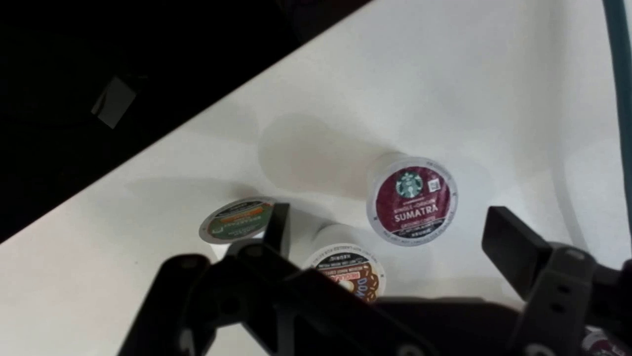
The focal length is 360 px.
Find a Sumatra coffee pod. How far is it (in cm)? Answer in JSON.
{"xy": [413, 194], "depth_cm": 20.2}
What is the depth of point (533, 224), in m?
0.261
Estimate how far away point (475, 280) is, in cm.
27.3
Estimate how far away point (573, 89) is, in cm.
23.4
